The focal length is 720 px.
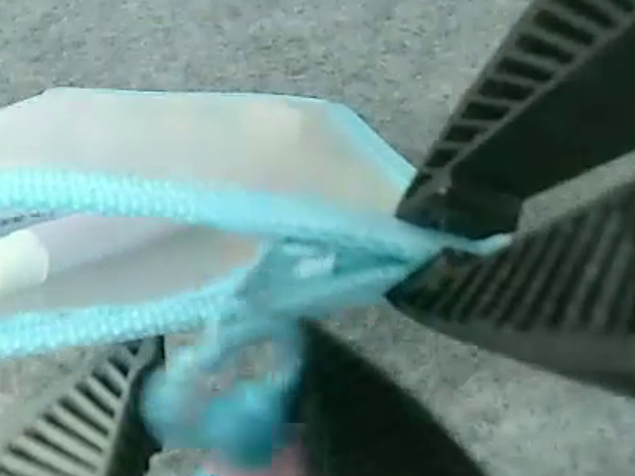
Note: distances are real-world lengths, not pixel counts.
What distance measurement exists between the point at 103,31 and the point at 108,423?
0.833 feet

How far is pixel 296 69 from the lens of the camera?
0.946ft

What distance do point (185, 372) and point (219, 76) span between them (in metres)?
0.20

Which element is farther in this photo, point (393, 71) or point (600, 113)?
point (393, 71)

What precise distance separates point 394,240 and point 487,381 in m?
0.10

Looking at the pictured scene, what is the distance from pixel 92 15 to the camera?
0.32 metres

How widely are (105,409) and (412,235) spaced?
6.0 centimetres

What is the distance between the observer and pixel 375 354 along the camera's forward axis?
0.22m

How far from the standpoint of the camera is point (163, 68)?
0.977ft

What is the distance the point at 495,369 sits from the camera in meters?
0.21

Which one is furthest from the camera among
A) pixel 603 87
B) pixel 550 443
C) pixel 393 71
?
pixel 393 71

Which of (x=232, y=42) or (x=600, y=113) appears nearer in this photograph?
(x=600, y=113)

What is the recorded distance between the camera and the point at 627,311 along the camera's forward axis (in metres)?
0.08

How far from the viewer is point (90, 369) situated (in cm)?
11.4

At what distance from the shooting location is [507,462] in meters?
0.20

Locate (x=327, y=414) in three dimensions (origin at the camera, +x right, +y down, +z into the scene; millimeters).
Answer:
(1, 25, 106)

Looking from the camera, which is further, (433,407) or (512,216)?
(433,407)

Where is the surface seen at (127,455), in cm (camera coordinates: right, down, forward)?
(-2.6, 3.0, 9.9)

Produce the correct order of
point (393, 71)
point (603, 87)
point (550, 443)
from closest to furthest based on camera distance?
point (603, 87) → point (550, 443) → point (393, 71)

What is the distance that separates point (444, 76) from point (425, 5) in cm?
4.1

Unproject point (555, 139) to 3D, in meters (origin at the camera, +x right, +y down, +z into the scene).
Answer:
(0.036, -0.015, 0.113)

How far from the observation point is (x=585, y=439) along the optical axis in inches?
7.95

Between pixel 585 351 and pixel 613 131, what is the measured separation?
0.141 ft
